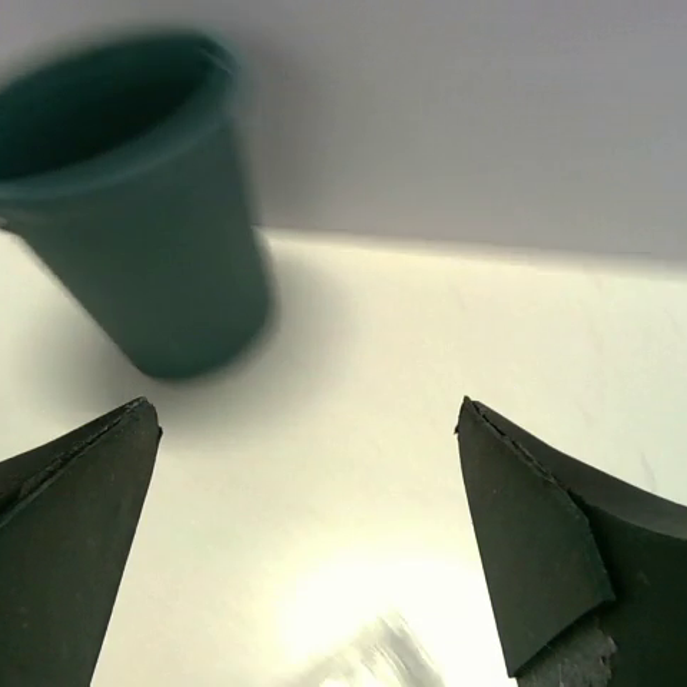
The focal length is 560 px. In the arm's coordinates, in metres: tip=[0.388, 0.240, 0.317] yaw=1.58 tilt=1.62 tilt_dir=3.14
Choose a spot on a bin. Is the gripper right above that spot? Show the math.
Bin: pixel (116, 186)
Going straight down, the gripper lands at: (395, 675)
Offset right in the picture ≈ -0.136 m
Offset up in the picture ≈ 0.218 m
Picture right, in the arm's axes = (cos(yaw), sin(yaw)) = (cos(1.58), sin(1.58)) = (-0.009, 1.000)
Picture up, in the arm's axes = (-sin(yaw), cos(yaw)) = (-1.000, -0.009)
Move = offset right * picture right + offset up * picture up = -0.136 * (-0.009, 1.000) + 0.218 * (-1.000, -0.009) = (-0.217, -0.138) m
Target = tip + move = (0.388, 0.240) + (-0.217, -0.138) = (0.171, 0.102) m
Length of the move = sqrt((-0.217)^2 + (-0.138)^2) = 0.257 m
Lined up (within 0.02 m)? 0.257 >= 0.02, so no
